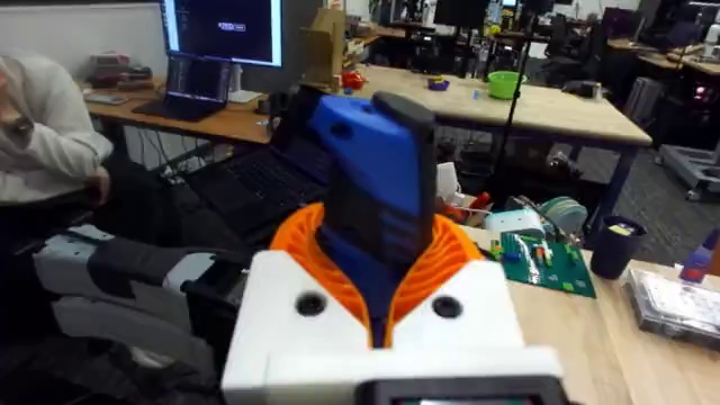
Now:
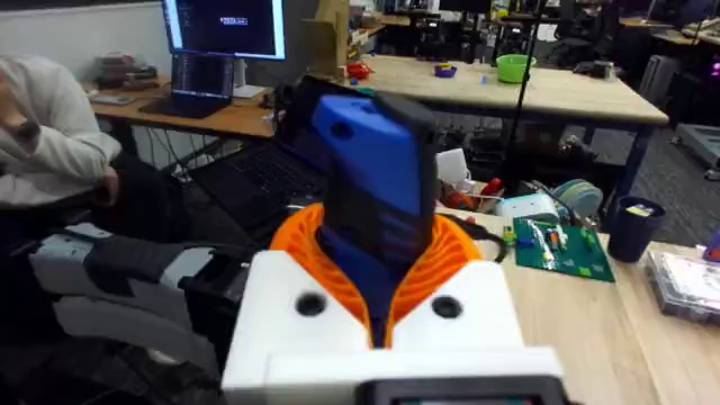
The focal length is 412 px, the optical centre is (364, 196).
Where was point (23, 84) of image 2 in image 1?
[18, 81]
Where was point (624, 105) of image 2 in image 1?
[610, 124]
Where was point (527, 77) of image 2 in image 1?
[517, 93]
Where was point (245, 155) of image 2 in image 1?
[239, 160]
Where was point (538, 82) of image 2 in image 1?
[527, 99]
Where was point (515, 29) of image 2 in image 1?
[507, 47]
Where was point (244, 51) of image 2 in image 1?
[241, 56]
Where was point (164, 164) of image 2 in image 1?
[154, 165]
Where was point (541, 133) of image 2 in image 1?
[530, 148]
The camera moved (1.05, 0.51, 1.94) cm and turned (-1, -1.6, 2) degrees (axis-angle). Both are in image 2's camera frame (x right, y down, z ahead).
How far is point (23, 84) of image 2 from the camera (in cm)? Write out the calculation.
Match in image 1: (18, 81)
Lens distortion: small
Corrected for the turn = (18, 81) rotated by (1, 1.6, -2) degrees = (32, 88)
Disparity in x = 32 - 23 = 9 px, too small to triangulate
Depth by eye ≈ 123.1 cm
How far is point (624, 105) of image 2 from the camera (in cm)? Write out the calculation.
Match in image 1: (610, 124)
Lens distortion: small
Corrected for the turn = (610, 124) rotated by (1, 1.6, -2) degrees = (624, 106)
Disparity in y = 106 - 105 = 1 px, too small to triangulate
Depth by eye ≈ 196.6 cm
